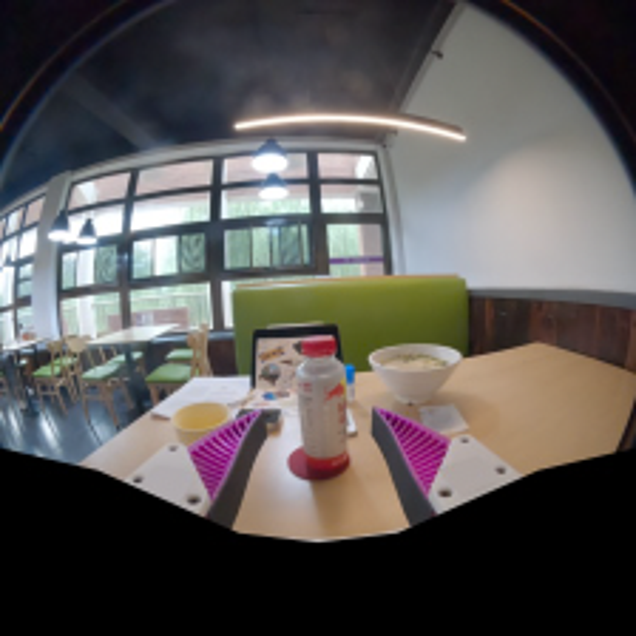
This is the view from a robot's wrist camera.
Depth of the red coaster located at (319,461) from the viewer (m)? Roughly is fine. -> ~0.3 meters.
Find the distance between the red coaster located at (319,461) and the spot at pixel (452,171). Use m. Roughly is fine. -> ~1.9 meters.
The spot at pixel (208,299) closer than 1 meter to the lens? -> No.
Work out which of the spot at pixel (251,521) and the spot at pixel (120,276) is closer to the camera. -> The spot at pixel (251,521).
Find the depth of the spot at pixel (123,407). Use m. Roughly is fine. -> ~1.9 meters.
Let me know the depth of the spot at pixel (452,171). Use m. Roughly is fine. -> ~1.4 meters.
So how far away from us is the spot at pixel (387,205) in this picture (m)? Roughly is fine. -> ~2.8 meters.
Depth of the spot at pixel (521,407) from the viewer (m)? Roughly is fine. -> ~0.3 meters.
